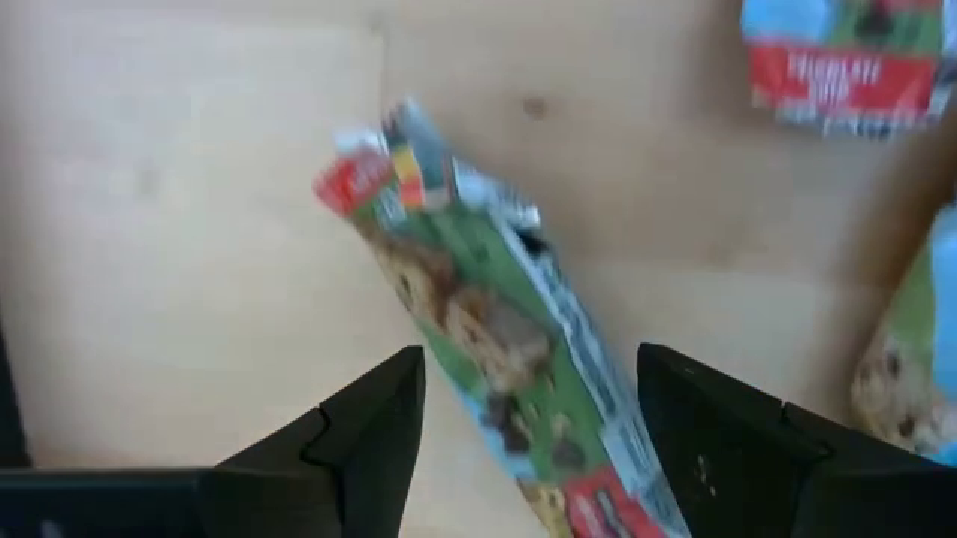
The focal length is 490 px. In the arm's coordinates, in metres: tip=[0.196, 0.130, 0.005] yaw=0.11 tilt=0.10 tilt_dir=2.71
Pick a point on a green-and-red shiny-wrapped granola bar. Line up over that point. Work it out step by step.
Green-and-red shiny-wrapped granola bar: at (488, 323)
Spot straight below the gripper: (527, 342)
Offset right in the image ~ -0.010 m
Offset up in the image ~ 0.004 m
Image right, in the arm's axes = (cos(yaw), sin(yaw)) = (cos(0.11), sin(0.11)) = (0.994, 0.110)
Image up, in the arm's axes = (-sin(yaw), cos(yaw)) = (-0.110, 0.994)
Move = offset right * image right + offset up * image up = -0.010 * (0.994, 0.110) + 0.004 * (-0.110, 0.994) = (-0.010, 0.003) m
New position = tip + move = (0.196, 0.130) + (-0.010, 0.003) = (0.186, 0.133) m
Distance to move = sqrt((-0.010)**2 + 0.003**2) = 0.010 m
Lined up before moving (within 0.02 m)? 0.010 < 0.02, so yes
